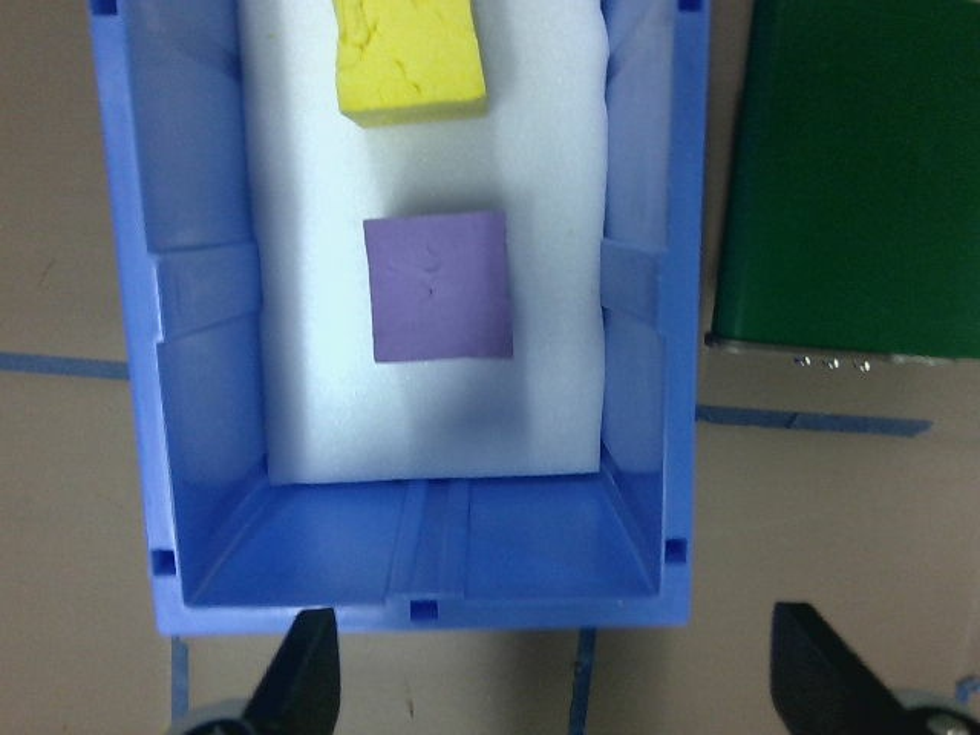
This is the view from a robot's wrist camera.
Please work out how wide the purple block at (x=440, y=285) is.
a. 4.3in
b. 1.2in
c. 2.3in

c

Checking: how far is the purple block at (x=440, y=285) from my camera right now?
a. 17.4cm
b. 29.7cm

b

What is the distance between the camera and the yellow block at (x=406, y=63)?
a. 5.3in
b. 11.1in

b

